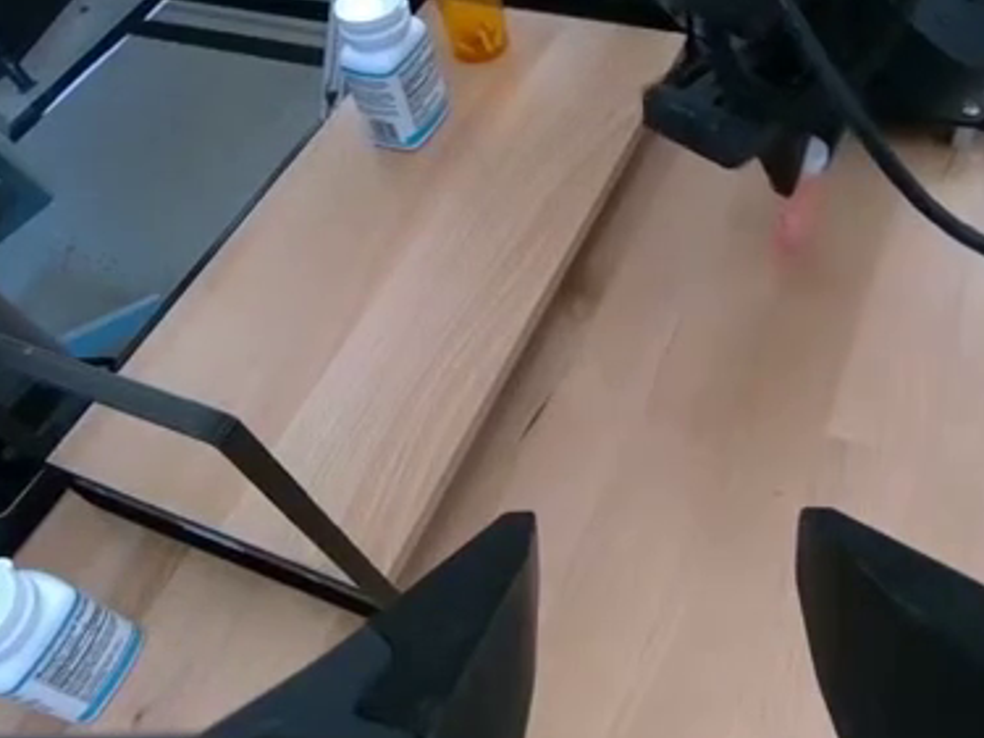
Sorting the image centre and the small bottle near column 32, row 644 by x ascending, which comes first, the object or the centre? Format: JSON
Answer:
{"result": "the object"}
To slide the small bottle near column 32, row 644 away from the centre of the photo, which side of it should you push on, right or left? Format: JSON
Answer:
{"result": "right"}
